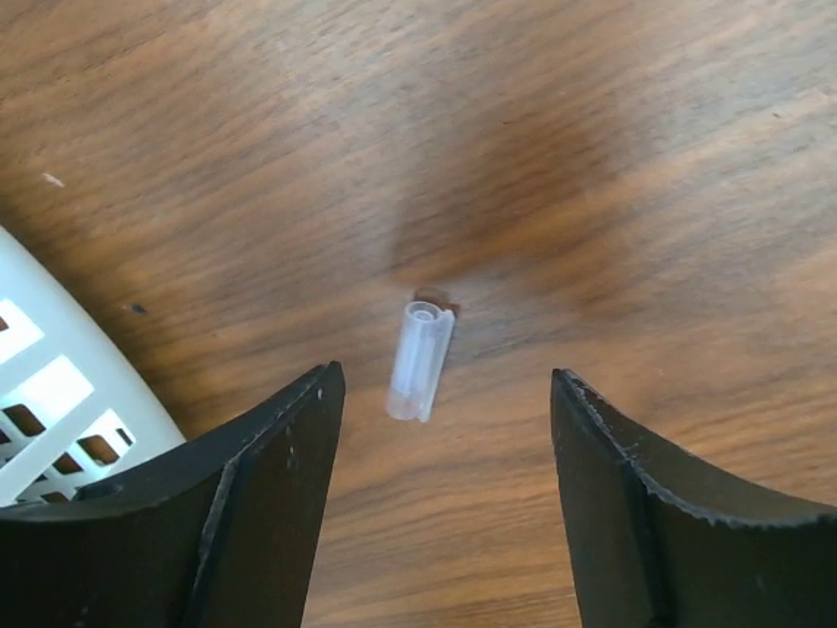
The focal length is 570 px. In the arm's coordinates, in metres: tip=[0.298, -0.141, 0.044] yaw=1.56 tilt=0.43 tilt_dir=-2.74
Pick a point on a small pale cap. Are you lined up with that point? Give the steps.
Small pale cap: at (419, 360)
Spot straight below the gripper: (466, 321)
Offset right in the image ≈ -0.015 m
Offset up in the image ≈ -0.014 m
Image right, in the arm's axes = (cos(yaw), sin(yaw)) = (cos(1.56), sin(1.56)) = (0.011, 1.000)
Image up, in the arm's axes = (-sin(yaw), cos(yaw)) = (-1.000, 0.011)
Move = offset right · image right + offset up · image up = -0.015 · (0.011, 1.000) + (-0.014) · (-1.000, 0.011) = (0.014, -0.015) m
Target = tip + move = (0.298, -0.141) + (0.014, -0.015) = (0.312, -0.156) m
Distance to move = √(0.014² + (-0.015)²) = 0.021 m
Lined up (within 0.02 m)? 0.021 ≥ 0.02, so no
